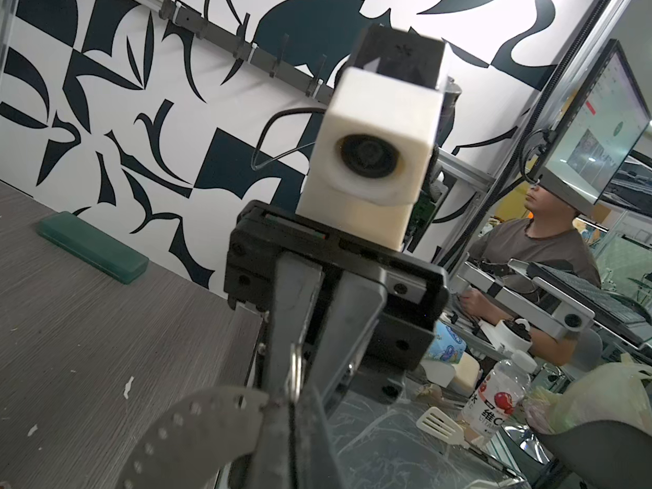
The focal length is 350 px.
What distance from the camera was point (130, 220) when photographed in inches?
29.67

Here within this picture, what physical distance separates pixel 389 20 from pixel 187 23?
378 millimetres

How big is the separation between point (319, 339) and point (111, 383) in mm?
454

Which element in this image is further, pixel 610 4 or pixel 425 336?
pixel 610 4

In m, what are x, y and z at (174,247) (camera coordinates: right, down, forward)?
(-0.351, 0.004, 0.778)

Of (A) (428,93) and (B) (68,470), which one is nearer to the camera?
(A) (428,93)

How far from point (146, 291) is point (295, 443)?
2.124 feet

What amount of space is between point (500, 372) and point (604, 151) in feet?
1.424

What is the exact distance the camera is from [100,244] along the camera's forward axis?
0.621m

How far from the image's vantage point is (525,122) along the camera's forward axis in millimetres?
695

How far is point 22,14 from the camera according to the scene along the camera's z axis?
1.986 ft

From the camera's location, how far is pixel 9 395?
378 millimetres

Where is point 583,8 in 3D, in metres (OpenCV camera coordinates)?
(0.458, -0.400, 0.644)

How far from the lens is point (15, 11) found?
0.603 meters

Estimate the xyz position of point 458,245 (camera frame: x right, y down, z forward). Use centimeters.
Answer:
(26.6, -0.2, 75.4)

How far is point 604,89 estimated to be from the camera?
564 millimetres

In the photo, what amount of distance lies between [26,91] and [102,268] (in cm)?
41.4

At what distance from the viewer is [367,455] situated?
0.600 metres

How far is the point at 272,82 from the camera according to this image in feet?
2.165

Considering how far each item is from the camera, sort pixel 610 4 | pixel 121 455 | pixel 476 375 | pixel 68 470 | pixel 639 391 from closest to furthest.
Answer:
pixel 68 470, pixel 121 455, pixel 610 4, pixel 476 375, pixel 639 391

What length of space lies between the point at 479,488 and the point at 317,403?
71.1cm

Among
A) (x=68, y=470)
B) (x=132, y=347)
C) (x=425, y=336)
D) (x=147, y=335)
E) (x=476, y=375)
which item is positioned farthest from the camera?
(x=476, y=375)

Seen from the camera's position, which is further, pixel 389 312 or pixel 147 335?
pixel 147 335
